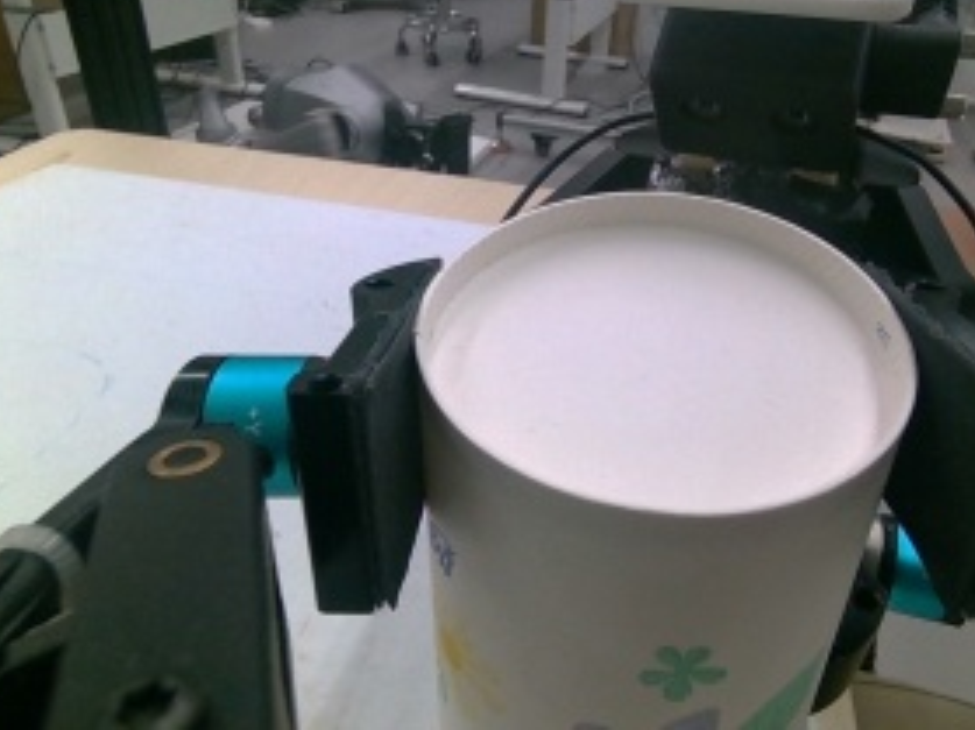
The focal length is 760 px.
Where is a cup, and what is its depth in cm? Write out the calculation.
Location: (665, 358)
Opposite edges: (428, 461), (889, 461)
Size in pixels = 889 - 428 = 461 px
Actual size ≈ 4.8 cm
Depth = focal length * actual size / size in pixels = 760 * 4.8 / 461 = 7.9 cm
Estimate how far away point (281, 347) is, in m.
0.373
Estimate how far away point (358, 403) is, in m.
0.073
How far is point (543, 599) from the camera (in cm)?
7.7
